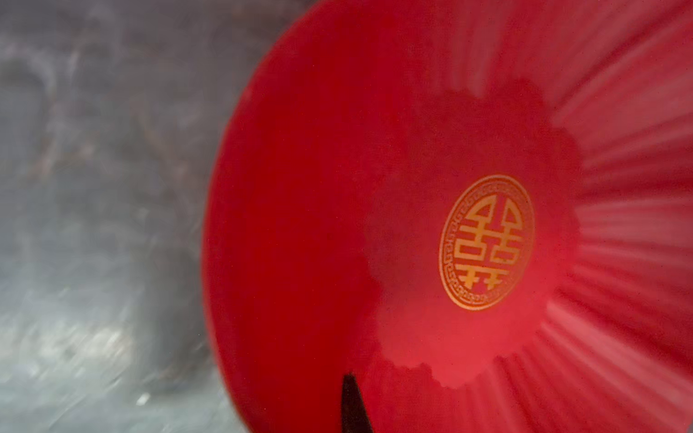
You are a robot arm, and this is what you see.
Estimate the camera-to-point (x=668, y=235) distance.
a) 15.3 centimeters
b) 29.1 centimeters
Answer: a
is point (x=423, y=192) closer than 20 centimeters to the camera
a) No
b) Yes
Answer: b
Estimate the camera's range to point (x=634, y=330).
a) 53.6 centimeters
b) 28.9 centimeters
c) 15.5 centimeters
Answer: c
